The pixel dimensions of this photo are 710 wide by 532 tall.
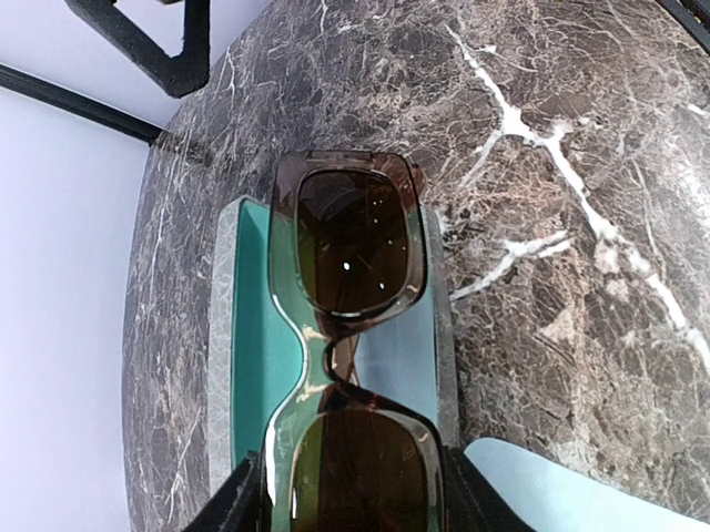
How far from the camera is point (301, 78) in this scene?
32.3 cm

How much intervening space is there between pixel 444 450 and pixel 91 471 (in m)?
0.586

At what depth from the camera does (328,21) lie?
0.320 m

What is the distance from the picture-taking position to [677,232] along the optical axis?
0.110 m

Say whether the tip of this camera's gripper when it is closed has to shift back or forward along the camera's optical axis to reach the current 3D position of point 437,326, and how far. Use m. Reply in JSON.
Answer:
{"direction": "forward", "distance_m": 0.067}

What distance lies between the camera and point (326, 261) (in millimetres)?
100

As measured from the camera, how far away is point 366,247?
10.3 cm

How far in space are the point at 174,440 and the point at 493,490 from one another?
0.369m

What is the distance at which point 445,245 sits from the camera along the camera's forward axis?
0.185 m

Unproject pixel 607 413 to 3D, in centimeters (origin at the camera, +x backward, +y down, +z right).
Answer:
(-11.6, 5.7, 10.1)

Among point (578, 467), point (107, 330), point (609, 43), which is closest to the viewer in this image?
point (578, 467)

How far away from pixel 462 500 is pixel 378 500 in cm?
2.0

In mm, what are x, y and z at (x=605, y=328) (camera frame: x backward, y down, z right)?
(-125, 24, 102)

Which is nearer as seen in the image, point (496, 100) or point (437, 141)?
point (496, 100)

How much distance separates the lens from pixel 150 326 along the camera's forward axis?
439mm

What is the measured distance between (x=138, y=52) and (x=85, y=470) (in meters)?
0.575

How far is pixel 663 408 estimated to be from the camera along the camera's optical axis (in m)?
0.100

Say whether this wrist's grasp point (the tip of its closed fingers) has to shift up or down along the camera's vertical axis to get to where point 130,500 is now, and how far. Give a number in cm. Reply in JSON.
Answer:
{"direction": "down", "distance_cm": 27.9}

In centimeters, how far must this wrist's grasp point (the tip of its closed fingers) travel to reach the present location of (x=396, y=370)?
9.2

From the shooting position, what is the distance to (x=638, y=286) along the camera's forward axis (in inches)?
4.66

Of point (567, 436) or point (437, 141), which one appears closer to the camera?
point (567, 436)

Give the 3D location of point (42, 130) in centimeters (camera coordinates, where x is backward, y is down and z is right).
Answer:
(-53.1, -26.1, -57.5)

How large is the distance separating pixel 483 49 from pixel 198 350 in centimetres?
33.6

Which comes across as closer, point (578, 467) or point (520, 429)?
point (578, 467)

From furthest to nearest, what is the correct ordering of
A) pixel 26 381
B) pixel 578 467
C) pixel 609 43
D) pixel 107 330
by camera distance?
pixel 107 330 > pixel 26 381 > pixel 609 43 > pixel 578 467

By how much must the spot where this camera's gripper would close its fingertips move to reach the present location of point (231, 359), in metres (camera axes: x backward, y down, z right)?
(-0.053, -0.017, -0.048)

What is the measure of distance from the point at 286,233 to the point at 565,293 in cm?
11.5
